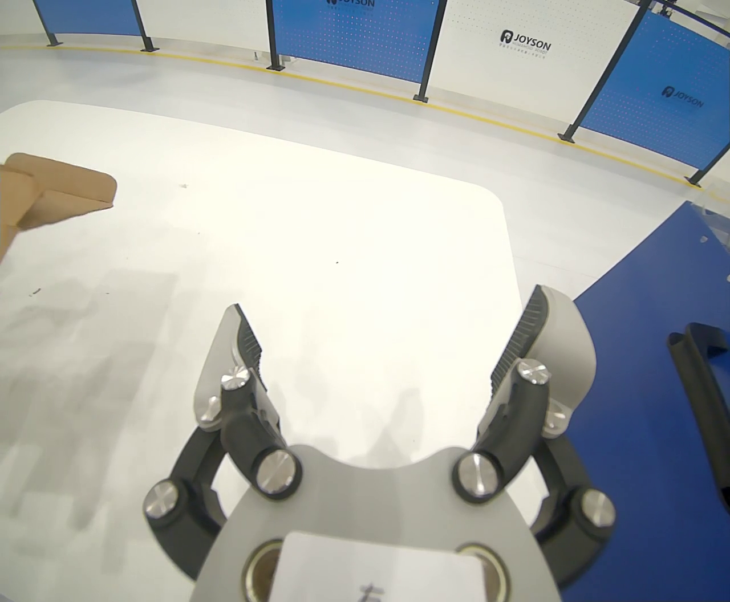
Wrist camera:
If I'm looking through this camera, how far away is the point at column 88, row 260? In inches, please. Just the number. 10.8
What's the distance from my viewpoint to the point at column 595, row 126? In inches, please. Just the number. 94.0
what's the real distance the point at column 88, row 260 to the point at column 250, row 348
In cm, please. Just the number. 32.5
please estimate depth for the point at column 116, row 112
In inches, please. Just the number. 18.5
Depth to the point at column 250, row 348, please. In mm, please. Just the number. 105
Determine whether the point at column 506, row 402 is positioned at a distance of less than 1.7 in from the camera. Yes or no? No
